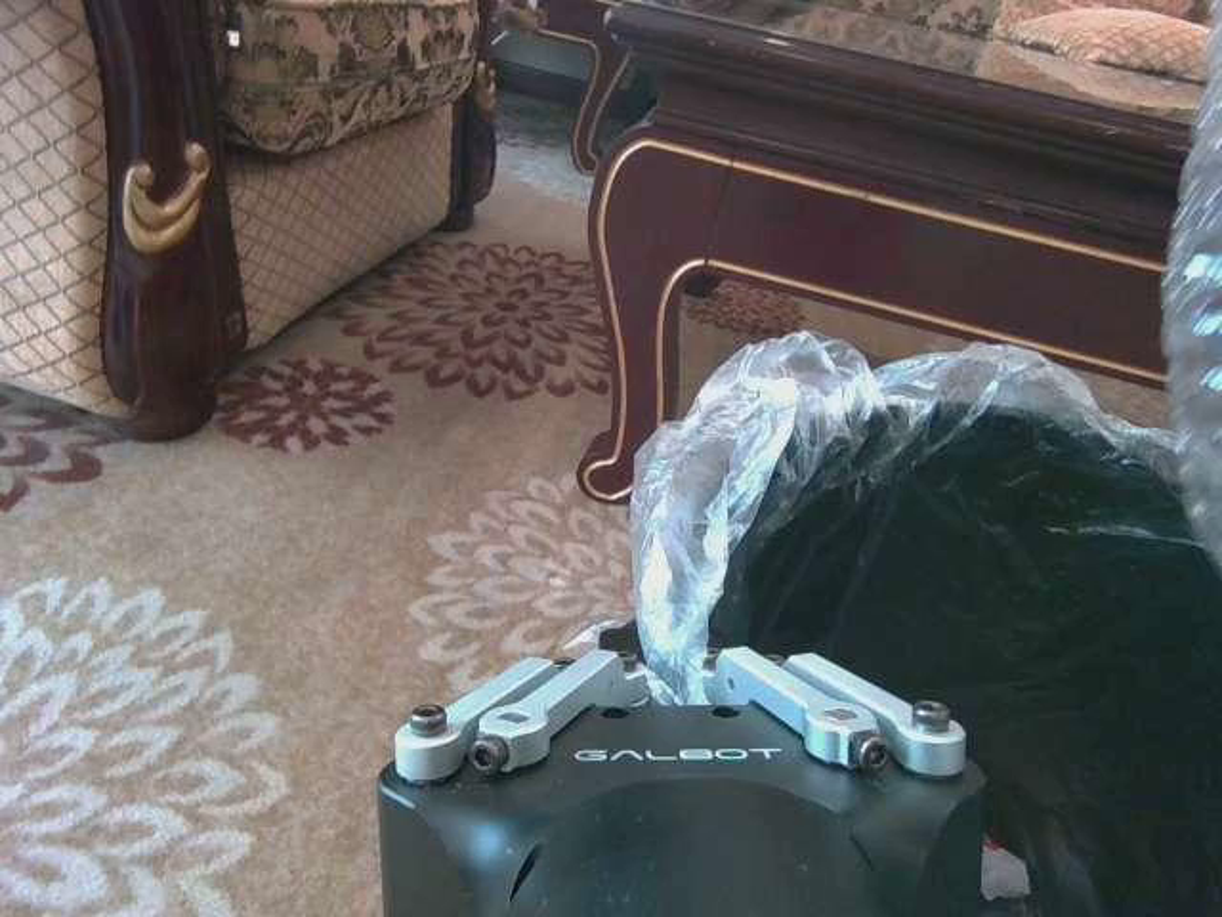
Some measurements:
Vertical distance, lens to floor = 0.568 metres.
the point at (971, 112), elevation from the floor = 0.497 metres.
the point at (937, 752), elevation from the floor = 0.470 metres.
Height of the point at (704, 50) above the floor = 0.496 metres.
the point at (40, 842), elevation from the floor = 0.000 metres.
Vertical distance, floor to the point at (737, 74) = 0.484 metres.
